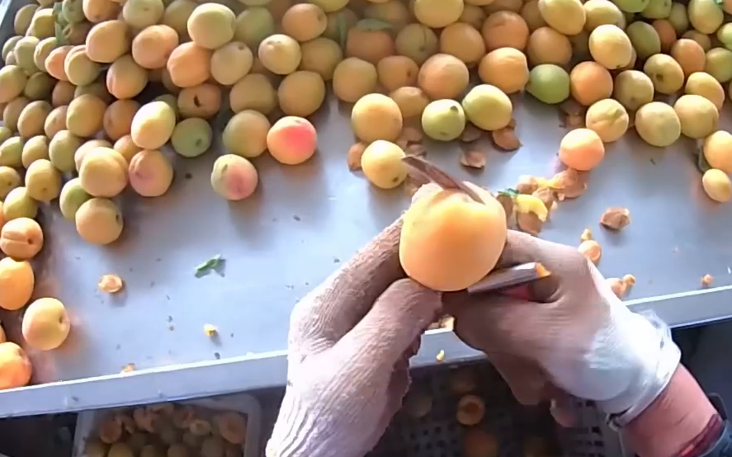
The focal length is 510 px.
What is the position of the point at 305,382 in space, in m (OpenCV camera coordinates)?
(-0.030, 0.075, 0.240)

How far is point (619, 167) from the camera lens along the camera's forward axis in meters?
0.47

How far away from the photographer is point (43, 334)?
41.6cm

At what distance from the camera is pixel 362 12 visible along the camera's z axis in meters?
0.52

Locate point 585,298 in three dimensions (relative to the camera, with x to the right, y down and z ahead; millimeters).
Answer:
(107, 31, 230)

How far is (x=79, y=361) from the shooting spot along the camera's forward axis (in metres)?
0.44

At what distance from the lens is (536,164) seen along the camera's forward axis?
496 millimetres

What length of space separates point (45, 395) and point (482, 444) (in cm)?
62.4

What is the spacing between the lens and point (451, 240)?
0.22 metres

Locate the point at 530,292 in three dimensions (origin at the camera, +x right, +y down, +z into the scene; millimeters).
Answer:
(82, 30, 244)

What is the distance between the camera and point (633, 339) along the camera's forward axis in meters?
0.23

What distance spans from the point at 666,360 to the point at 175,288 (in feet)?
1.33

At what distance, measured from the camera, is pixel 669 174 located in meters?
0.46

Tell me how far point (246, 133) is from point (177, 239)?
0.12 metres

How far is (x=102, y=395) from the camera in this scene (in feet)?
1.21
